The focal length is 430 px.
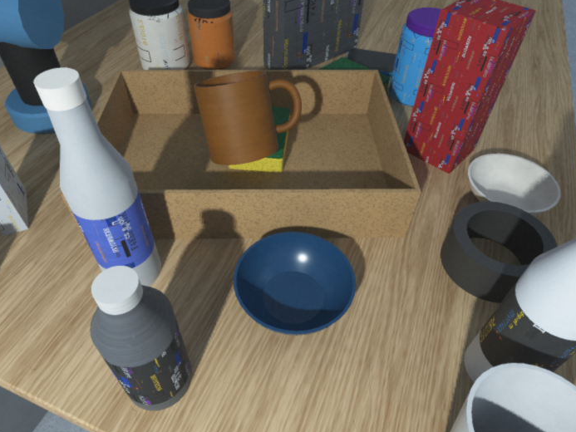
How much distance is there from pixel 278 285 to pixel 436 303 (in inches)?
6.56

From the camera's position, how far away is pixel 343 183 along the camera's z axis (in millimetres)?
569

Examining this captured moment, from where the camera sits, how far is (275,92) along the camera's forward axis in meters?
0.648

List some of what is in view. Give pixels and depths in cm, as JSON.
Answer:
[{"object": "bottle", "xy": [140, 339], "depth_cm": 28.8}, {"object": "bowl", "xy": [294, 282], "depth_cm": 45.7}, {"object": "mug", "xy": [242, 115], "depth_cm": 47.0}]

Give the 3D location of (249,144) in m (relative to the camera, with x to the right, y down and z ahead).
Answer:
(-0.044, -0.081, 0.486)

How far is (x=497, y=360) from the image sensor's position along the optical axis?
1.164 feet

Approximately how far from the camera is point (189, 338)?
0.413 meters

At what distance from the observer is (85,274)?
46.0 centimetres

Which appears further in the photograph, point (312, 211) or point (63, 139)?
point (312, 211)

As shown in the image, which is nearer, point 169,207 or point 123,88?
point 169,207

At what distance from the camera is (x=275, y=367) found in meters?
0.396

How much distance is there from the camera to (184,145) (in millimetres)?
614

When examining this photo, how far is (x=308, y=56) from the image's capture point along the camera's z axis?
766 mm

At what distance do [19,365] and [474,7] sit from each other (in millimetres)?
603

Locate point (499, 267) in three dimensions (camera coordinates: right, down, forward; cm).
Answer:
(20.8, 5.1, 42.4)

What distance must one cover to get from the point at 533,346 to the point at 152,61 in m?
0.687

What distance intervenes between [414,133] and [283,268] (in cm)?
28.0
